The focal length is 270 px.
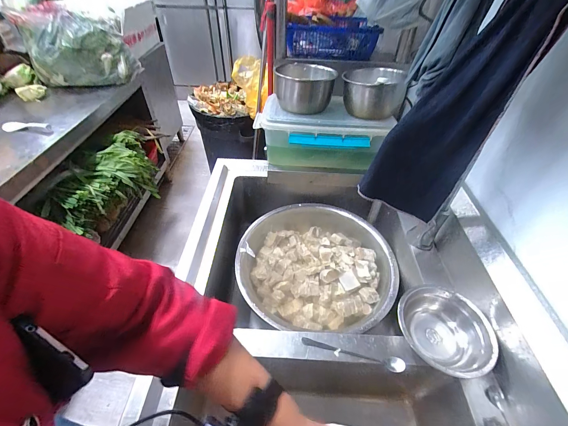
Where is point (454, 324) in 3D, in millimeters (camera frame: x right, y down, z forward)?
(342, 224, 547)

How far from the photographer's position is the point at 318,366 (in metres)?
0.549

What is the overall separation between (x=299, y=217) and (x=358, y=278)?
0.300m

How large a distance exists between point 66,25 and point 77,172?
0.642m

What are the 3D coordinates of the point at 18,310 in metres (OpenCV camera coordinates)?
(-0.211, 0.077, 0.216)

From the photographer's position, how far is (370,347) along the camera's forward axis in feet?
1.784

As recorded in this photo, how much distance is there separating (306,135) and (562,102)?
0.554 m

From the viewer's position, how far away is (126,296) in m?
0.277

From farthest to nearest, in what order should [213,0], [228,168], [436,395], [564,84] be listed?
[213,0]
[228,168]
[436,395]
[564,84]

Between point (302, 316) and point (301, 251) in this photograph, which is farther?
point (301, 251)

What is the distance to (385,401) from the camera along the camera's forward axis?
0.685 meters

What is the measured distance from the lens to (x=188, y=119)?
105.23 inches

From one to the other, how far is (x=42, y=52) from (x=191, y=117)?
1462 millimetres

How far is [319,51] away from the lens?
3.302 feet

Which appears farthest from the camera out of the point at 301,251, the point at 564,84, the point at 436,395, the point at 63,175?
the point at 63,175

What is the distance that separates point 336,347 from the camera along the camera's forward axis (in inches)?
21.39

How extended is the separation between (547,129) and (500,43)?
0.194 metres

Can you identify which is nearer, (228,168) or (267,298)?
(267,298)

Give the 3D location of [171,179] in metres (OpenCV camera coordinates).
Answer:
(-0.890, -0.266, 2.145)

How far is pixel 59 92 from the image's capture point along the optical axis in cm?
141.8

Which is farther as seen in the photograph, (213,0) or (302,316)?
(213,0)

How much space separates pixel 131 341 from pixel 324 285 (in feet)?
1.865

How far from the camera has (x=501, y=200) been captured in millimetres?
576
